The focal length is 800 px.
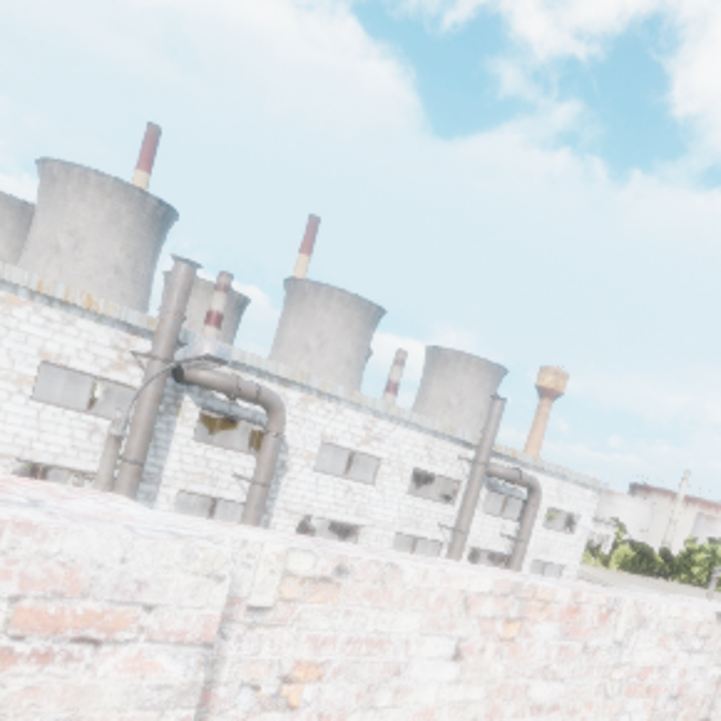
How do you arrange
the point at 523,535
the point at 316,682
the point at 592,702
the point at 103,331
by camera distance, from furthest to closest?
the point at 523,535 > the point at 103,331 > the point at 592,702 > the point at 316,682

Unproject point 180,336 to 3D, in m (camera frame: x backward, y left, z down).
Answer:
(-23.37, 4.80, -0.35)

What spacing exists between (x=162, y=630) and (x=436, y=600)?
1.20m

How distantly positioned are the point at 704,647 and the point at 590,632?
1.37 meters

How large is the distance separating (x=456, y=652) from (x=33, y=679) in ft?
5.47

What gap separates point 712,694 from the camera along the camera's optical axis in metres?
4.56

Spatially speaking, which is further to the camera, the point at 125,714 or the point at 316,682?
the point at 316,682

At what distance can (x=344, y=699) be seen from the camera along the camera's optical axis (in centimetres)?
260

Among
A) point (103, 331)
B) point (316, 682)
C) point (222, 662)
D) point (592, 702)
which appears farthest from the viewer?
point (103, 331)

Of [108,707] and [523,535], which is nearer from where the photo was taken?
[108,707]

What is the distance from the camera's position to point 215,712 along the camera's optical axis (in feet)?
7.51

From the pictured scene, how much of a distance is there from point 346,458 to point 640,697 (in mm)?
47639

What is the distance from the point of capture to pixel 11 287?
20.9 meters

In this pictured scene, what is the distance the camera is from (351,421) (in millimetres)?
27699

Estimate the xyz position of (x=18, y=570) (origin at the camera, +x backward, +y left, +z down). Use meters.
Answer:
(-1.74, 0.72, 0.46)

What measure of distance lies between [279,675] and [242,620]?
26 cm

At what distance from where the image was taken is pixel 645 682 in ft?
13.0

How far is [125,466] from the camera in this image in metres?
21.6

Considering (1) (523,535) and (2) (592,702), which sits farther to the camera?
(1) (523,535)

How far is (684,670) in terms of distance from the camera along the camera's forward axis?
14.0ft

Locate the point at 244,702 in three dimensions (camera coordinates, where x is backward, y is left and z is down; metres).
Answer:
(-2.35, 0.35, 1.06)

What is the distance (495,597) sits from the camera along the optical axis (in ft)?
10.1

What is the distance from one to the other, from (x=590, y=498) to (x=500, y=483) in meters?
7.05
